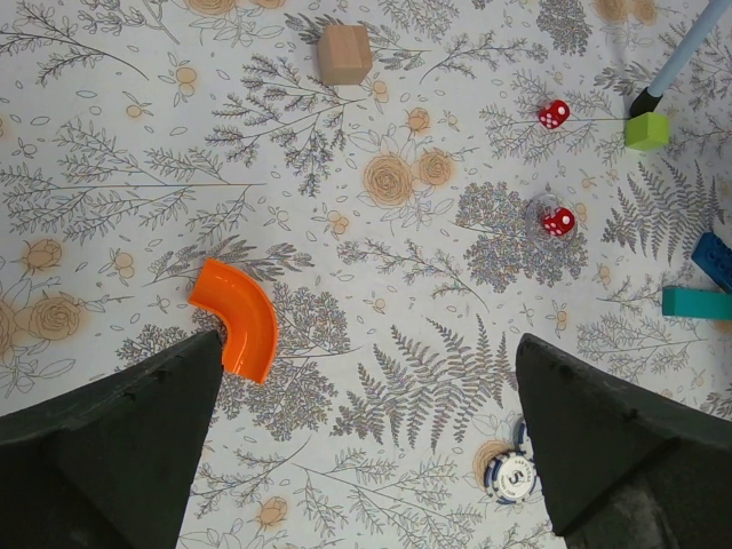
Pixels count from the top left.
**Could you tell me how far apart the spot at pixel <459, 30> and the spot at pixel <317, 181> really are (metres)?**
0.178 m

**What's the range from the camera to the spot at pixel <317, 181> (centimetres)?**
35.6 cm

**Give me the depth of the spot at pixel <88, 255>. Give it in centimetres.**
30.8 cm

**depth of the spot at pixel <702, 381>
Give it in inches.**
18.1 in

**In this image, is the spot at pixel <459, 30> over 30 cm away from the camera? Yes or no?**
yes

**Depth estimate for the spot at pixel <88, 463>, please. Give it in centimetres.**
8.0 cm

